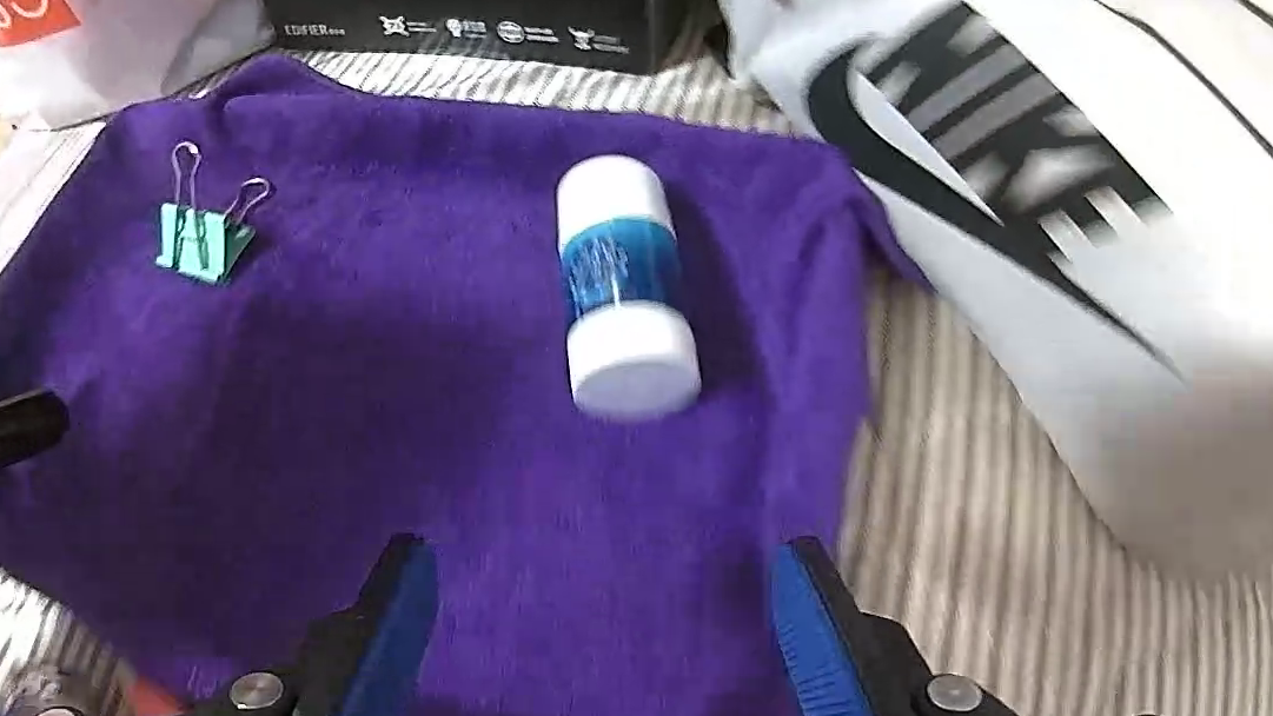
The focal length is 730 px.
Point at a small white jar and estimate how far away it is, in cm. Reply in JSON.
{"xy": [632, 343], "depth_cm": 18.8}
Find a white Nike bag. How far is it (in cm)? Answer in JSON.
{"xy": [1155, 45], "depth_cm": 12.4}
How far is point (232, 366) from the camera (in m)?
0.23
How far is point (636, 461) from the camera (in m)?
0.21
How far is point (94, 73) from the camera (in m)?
0.29
